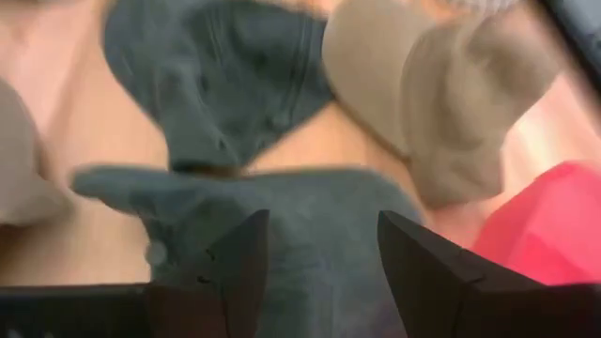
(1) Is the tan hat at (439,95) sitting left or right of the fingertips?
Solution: right
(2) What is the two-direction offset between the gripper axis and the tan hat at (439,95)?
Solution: right by 9 cm / up by 3 cm
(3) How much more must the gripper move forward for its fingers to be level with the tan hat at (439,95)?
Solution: 13 cm
